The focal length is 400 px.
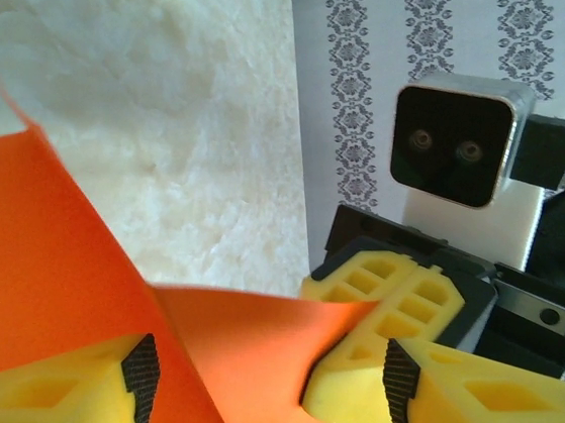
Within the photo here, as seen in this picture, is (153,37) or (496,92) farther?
(153,37)

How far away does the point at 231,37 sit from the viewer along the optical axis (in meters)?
0.45

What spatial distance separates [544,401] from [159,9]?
14.21 inches

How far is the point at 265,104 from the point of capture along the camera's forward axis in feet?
1.74

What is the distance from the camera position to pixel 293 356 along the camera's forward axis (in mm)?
99

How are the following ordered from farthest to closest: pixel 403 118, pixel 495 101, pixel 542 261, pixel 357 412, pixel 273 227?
pixel 273 227, pixel 542 261, pixel 403 118, pixel 495 101, pixel 357 412

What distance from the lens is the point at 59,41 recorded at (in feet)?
0.78

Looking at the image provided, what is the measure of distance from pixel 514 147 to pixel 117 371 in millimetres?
140

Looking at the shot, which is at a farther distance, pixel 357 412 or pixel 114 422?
pixel 357 412

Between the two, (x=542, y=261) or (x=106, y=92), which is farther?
(x=106, y=92)

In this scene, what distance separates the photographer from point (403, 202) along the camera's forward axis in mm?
693

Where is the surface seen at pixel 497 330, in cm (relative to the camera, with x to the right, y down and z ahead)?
(8.5, 4.7, 15.9)

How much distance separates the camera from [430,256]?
15.1cm

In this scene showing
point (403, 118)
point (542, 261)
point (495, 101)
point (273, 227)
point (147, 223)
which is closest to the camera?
point (495, 101)

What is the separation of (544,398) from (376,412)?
5.2 centimetres

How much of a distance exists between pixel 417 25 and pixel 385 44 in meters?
0.06

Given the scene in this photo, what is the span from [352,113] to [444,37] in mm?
185

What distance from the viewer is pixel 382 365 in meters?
0.10

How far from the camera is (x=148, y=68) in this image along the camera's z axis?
1.026ft

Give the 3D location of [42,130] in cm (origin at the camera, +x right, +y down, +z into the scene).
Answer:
(-14.0, -4.7, 22.5)

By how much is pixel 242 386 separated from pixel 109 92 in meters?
0.25

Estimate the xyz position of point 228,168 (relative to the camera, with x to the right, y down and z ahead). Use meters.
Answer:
(-0.059, -0.047, 0.433)

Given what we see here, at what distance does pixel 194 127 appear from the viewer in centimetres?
37.3
